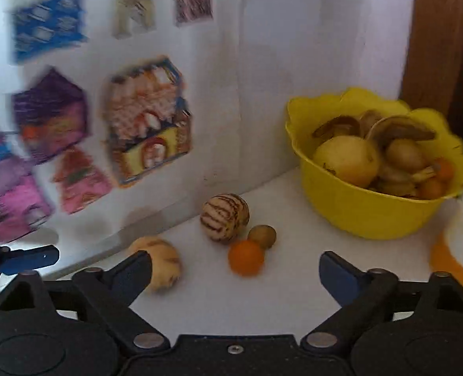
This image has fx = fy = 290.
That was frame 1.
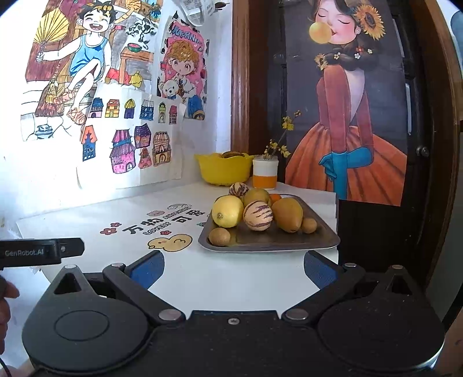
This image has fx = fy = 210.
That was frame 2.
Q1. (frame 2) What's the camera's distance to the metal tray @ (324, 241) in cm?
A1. 29.8 cm

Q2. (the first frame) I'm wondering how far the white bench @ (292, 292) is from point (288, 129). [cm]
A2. 15.9 cm

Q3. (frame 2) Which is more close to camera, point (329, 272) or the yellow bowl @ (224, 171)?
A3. point (329, 272)

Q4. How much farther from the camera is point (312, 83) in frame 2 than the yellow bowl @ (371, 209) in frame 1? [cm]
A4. 61.1 cm

